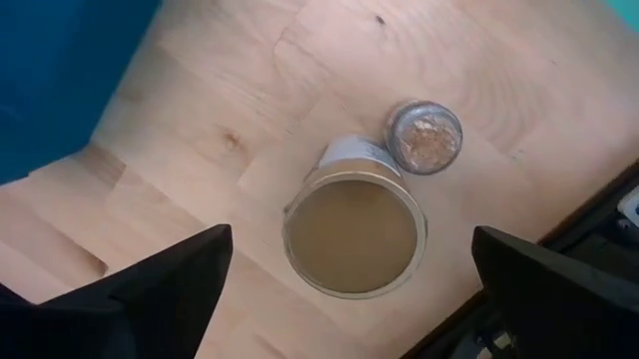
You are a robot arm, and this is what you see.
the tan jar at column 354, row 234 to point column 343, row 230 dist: 5 mm
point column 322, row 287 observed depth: 144 mm
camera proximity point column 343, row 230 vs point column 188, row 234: Point column 343, row 230
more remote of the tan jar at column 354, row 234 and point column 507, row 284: The tan jar at column 354, row 234
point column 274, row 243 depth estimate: 266 mm
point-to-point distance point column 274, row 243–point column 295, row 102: 115 mm
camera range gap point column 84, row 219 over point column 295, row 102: 47 mm
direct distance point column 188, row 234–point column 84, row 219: 95 mm
